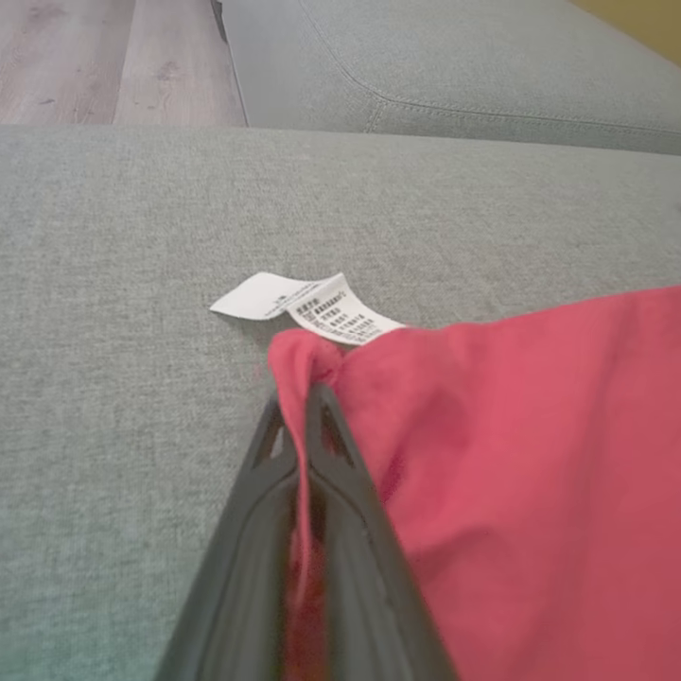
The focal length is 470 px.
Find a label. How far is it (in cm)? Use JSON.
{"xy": [323, 304], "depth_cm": 14.1}
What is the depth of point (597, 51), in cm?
52.4
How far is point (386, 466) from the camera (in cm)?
10.8
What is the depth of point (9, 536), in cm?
9.4
